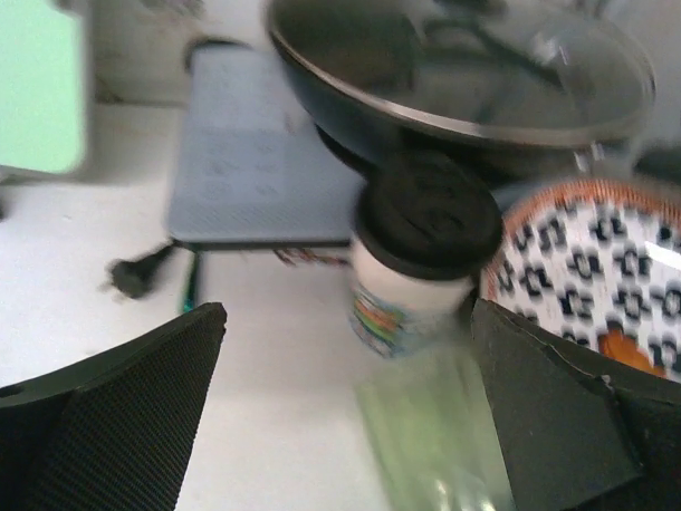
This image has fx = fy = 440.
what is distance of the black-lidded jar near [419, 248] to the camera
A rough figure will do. 224 mm
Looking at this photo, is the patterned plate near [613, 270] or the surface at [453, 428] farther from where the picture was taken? The patterned plate near [613, 270]
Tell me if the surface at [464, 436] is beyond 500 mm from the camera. No
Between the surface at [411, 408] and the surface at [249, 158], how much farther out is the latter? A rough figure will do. 82 mm
